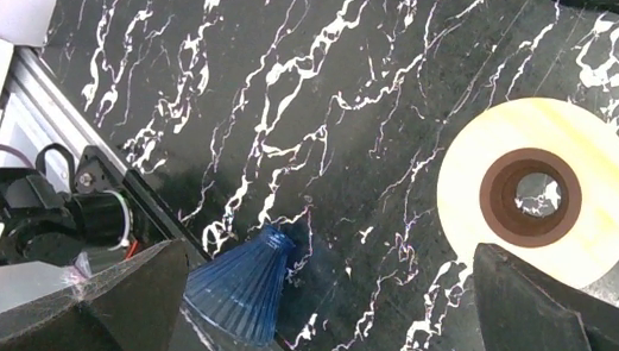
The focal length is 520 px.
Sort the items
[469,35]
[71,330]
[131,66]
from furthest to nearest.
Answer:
1. [131,66]
2. [469,35]
3. [71,330]

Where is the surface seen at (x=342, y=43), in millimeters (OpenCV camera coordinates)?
(27, -104, 411)

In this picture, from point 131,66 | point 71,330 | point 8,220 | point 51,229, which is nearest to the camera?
point 71,330

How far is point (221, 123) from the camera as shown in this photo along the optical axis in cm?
49.5

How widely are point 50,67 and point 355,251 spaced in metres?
0.491

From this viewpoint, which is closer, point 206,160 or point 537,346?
point 537,346

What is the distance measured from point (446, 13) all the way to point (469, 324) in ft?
0.718

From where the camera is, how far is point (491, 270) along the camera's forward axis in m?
0.126

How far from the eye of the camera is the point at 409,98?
0.376m

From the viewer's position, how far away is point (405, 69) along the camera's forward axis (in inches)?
14.86

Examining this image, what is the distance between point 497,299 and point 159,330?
8.4cm

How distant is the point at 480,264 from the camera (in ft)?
0.448

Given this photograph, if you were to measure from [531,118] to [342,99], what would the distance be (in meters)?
0.157

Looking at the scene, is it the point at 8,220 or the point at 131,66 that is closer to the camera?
the point at 8,220

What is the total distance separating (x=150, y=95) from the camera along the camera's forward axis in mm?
558

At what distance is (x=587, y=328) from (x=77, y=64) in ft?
2.180

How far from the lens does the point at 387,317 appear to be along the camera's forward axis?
0.393 m

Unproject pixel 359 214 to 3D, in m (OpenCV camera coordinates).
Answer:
(0.040, 0.031, 0.406)

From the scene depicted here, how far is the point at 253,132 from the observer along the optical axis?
47.1cm

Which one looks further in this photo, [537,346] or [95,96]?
[95,96]

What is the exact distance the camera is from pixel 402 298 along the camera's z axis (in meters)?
0.385

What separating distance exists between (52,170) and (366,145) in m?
0.459

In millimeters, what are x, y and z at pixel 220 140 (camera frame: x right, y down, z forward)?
(-83, -32, 497)
